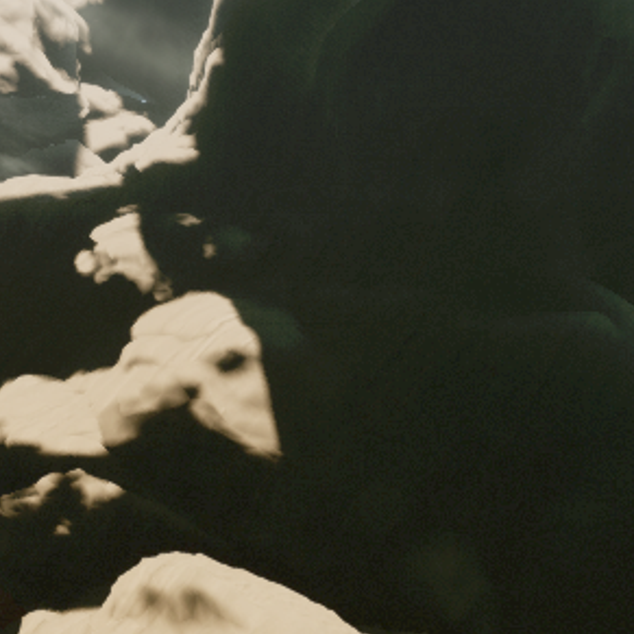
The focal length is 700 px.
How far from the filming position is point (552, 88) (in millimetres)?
36738

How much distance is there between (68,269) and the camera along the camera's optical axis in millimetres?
37583

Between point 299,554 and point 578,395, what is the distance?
15.9 meters

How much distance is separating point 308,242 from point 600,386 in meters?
17.6

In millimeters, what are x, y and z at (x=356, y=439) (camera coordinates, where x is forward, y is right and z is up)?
(33648, 1995, -5781)

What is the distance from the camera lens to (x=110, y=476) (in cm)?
3141

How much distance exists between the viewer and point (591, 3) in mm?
36927

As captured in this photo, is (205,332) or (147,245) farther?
(147,245)

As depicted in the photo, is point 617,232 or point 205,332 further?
point 617,232

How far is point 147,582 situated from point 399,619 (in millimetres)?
12765

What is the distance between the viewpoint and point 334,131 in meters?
40.2

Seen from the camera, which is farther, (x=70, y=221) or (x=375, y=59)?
(x=70, y=221)

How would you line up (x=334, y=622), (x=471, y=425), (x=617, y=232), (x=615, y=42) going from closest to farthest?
(x=334, y=622) → (x=471, y=425) → (x=615, y=42) → (x=617, y=232)

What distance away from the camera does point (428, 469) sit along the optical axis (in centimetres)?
3436

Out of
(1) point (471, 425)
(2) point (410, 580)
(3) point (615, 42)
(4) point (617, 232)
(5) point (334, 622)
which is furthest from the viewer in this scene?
(4) point (617, 232)

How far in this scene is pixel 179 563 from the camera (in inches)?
940

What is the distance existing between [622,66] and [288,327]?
24937 mm

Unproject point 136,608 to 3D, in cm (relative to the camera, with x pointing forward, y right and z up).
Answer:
(2314, -577, -939)

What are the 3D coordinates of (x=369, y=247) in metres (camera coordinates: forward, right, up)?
(40.63, 3.19, 4.18)

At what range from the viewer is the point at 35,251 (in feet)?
126

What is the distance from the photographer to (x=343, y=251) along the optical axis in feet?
133

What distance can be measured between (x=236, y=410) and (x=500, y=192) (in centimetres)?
1900

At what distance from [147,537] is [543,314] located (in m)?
23.1
